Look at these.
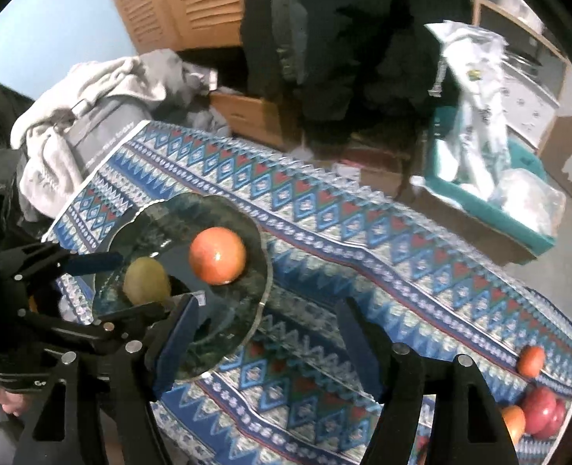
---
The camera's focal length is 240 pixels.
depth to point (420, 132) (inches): 18.3
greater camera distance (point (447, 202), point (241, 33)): point (241, 33)
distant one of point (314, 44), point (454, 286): point (314, 44)
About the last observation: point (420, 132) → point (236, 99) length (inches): 24.4
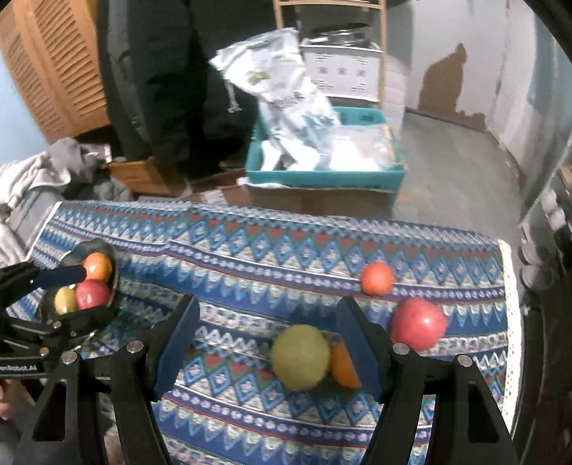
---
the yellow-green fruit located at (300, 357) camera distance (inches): 9.2
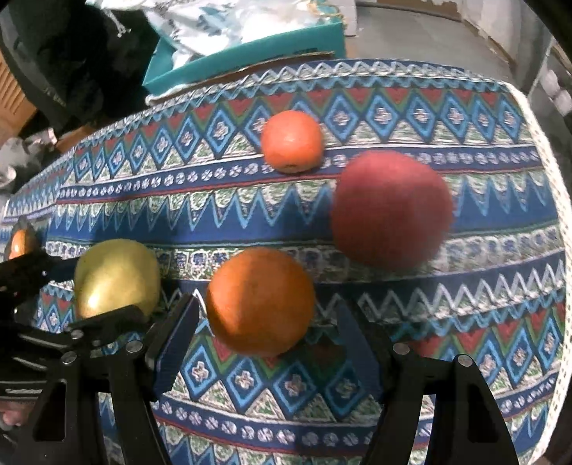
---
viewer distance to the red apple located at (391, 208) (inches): 3.9
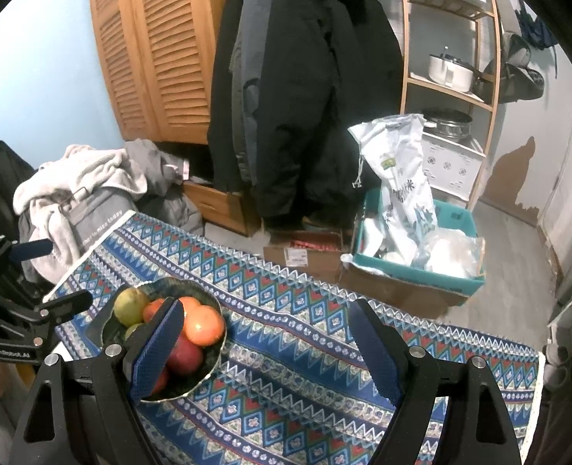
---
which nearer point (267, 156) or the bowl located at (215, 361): bowl located at (215, 361)
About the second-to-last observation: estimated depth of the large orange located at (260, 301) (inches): 4.4
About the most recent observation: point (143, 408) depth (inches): 10.2
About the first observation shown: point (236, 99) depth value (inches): 29.8
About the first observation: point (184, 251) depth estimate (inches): 12.3
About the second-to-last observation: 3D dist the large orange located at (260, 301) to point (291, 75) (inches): 7.7
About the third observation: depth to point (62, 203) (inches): 8.5
